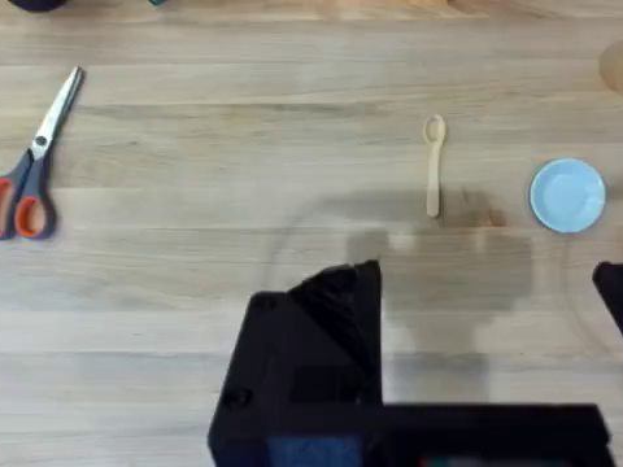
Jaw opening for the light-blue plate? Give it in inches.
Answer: 3.1 in
